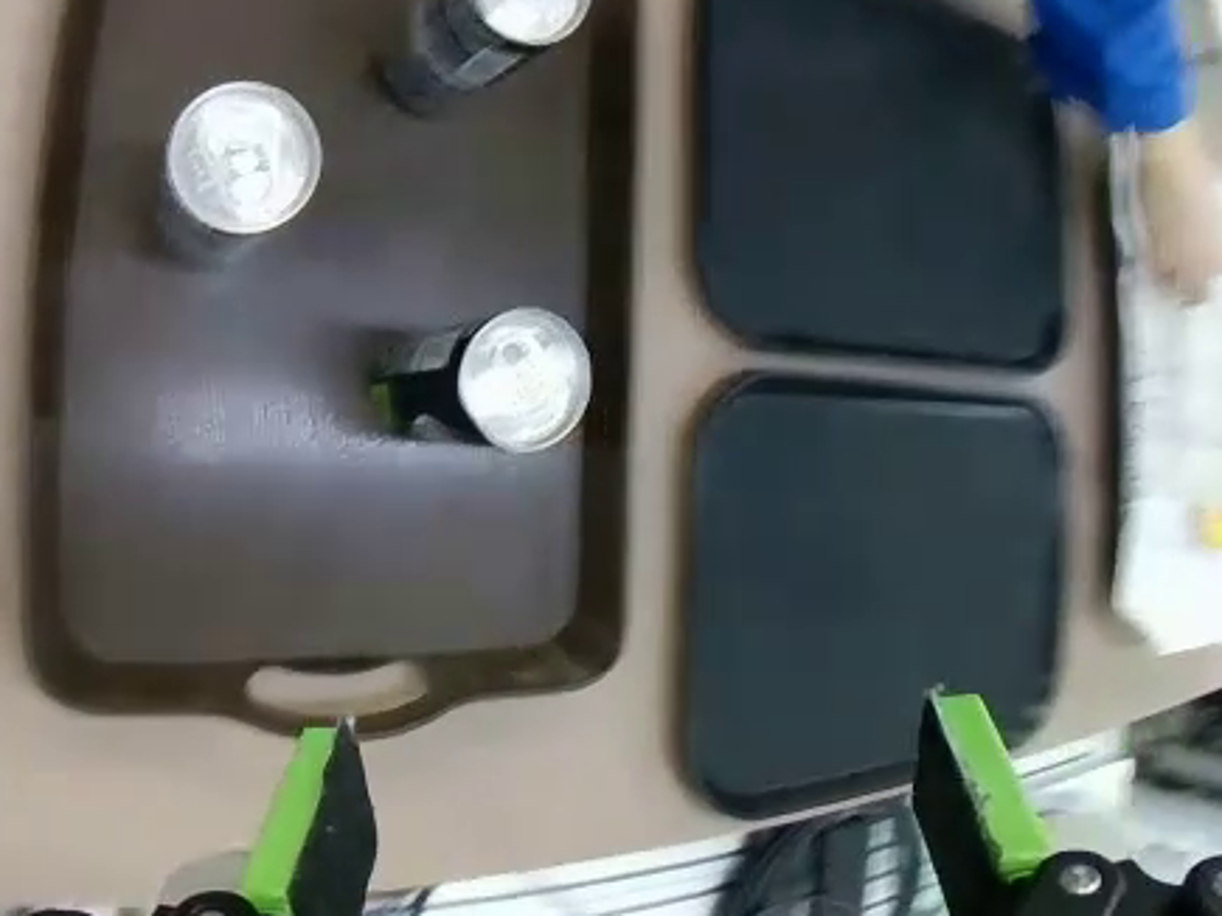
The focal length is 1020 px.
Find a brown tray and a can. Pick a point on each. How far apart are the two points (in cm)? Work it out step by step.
Brown tray: pixel (228, 515), depth ~ 43.2 cm
Can: pixel (504, 380), depth ~ 36.7 cm
Gap across the image ~ 14.3 cm
Depth gap = 43.2 - 36.7 = 6.5 cm
Total distance = sqrt(gap across the image**2 + depth gap**2) = sqrt(14.3**2 + 6.5**2) = 15.7 cm
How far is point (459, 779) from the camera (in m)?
0.49
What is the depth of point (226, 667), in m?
0.43
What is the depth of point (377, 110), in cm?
46.5
